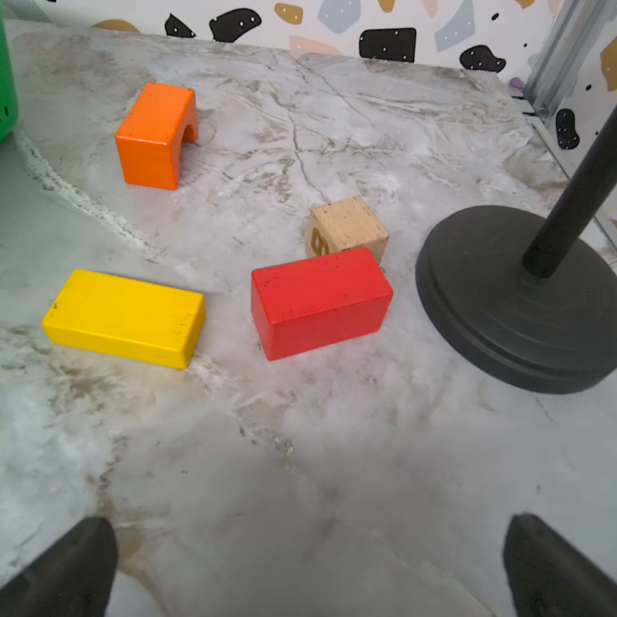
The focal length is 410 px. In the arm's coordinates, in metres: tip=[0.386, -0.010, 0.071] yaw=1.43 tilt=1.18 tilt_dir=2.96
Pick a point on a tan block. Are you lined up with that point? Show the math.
Tan block: pixel (343, 223)
Spot straight below the gripper: (296, 583)
Error right in the image ≈ 0.016 m
Error up in the image ≈ 0.137 m
Image right, in the arm's axes = (cos(yaw), sin(yaw)) = (cos(1.43), sin(1.43)) = (0.140, 0.990)
Image up, in the arm's axes = (-sin(yaw), cos(yaw)) = (-0.990, 0.140)
Move = error right × image right + error up × image up = 0.016 × (0.140, 0.990) + 0.137 × (-0.990, 0.140) = (-0.133, 0.035) m
Goal = tip + move = (0.386, -0.010) + (-0.133, 0.035) = (0.253, 0.025) m
Distance to move = √((-0.133)² + 0.035²) = 0.138 m
Lined up (within 0.02 m)? 0.138 ≥ 0.02, so no
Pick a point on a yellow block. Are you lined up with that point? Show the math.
Yellow block: pixel (110, 315)
Spot straight below the gripper: (296, 583)
Error right in the image ≈ -0.083 m
Error up in the image ≈ 0.085 m
Image right, in the arm's axes = (cos(yaw), sin(yaw)) = (cos(1.43), sin(1.43)) = (0.140, 0.990)
Image up, in the arm's axes = (-sin(yaw), cos(yaw)) = (-0.990, 0.140)
Move = error right × image right + error up × image up = -0.083 × (0.140, 0.990) + 0.085 × (-0.990, 0.140) = (-0.096, -0.070) m
Goal = tip + move = (0.386, -0.010) + (-0.096, -0.070) = (0.290, -0.080) m
Distance to move = √((-0.096)² + (-0.070)²) = 0.119 m
Lined up (within 0.02 m)? 0.119 ≥ 0.02, so no
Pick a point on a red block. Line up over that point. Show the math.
Red block: pixel (318, 299)
Spot straight below the gripper: (296, 583)
Error right in the image ≈ 0.003 m
Error up in the image ≈ 0.090 m
Image right, in the arm's axes = (cos(yaw), sin(yaw)) = (cos(1.43), sin(1.43)) = (0.140, 0.990)
Image up, in the arm's axes = (-sin(yaw), cos(yaw)) = (-0.990, 0.140)
Move = error right × image right + error up × image up = 0.003 × (0.140, 0.990) + 0.090 × (-0.990, 0.140) = (-0.089, 0.016) m
Goal = tip + move = (0.386, -0.010) + (-0.089, 0.016) = (0.297, 0.006) m
Distance to move = √((-0.089)² + 0.016²) = 0.090 m
Lined up already (within 0.02 m)? 0.090 ≥ 0.02, so no
